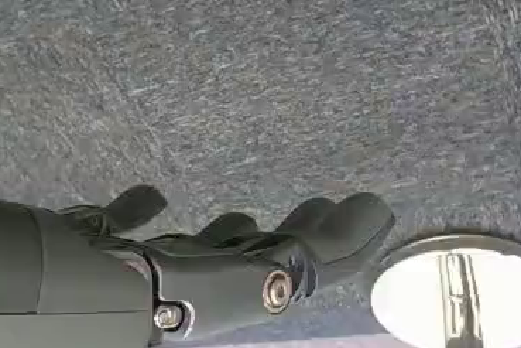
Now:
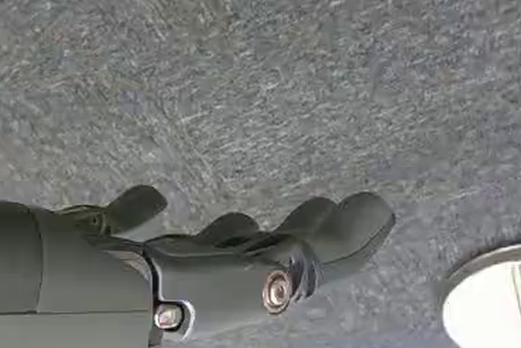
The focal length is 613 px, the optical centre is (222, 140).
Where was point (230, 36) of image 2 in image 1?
[188, 12]
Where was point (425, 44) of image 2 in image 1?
[376, 38]
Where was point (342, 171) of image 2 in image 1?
[287, 154]
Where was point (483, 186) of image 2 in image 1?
[419, 178]
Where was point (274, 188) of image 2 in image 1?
[220, 165]
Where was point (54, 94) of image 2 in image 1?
[5, 54]
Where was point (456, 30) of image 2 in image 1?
[406, 27]
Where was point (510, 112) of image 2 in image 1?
[449, 110]
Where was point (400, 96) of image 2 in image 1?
[348, 86]
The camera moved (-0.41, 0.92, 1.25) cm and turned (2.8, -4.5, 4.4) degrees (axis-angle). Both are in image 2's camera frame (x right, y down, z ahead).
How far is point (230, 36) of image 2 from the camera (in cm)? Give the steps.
Match in image 1: (188, 12)
Lens distortion: small
Without the rotation = (188, 12) rotated by (-2.8, 4.5, -4.4) degrees = (228, 44)
Parallax in y = 44 - 36 = 8 px, too small to triangulate
Estimated depth ≈ 75.5 cm
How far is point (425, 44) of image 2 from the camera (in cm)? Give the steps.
Match in image 1: (376, 38)
Lens distortion: small
Without the rotation = (376, 38) rotated by (-2.8, 4.5, -4.4) degrees = (420, 53)
Parallax in y = 53 - 44 = 9 px, too small to triangulate
Estimated depth ≈ 71.7 cm
